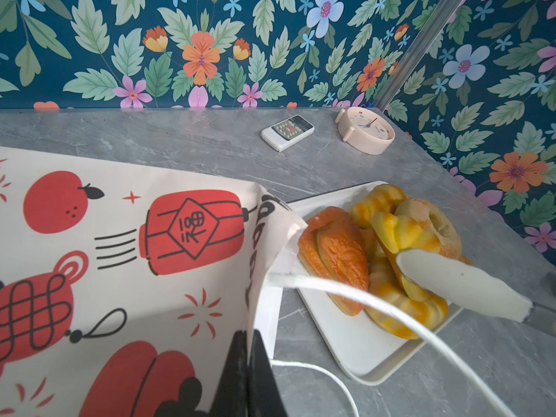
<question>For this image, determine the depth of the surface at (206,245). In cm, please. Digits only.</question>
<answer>14.7</answer>
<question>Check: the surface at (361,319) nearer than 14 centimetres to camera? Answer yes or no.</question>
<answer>no</answer>
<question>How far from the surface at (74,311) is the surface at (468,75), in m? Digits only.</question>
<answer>0.863</answer>
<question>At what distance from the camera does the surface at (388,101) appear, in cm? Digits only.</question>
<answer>78.8</answer>
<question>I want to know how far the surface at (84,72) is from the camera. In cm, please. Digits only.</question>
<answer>33.3</answer>
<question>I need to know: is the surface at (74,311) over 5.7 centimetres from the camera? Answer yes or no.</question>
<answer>yes</answer>
